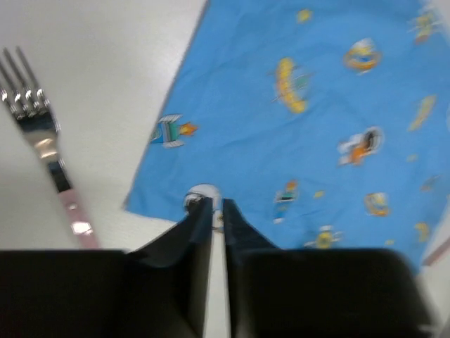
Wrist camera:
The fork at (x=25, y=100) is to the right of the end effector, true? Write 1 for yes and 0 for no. 0
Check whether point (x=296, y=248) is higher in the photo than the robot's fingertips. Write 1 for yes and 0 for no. 0
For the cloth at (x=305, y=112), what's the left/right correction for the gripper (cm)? right by 9.0 centimetres
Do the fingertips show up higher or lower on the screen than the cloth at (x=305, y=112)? lower
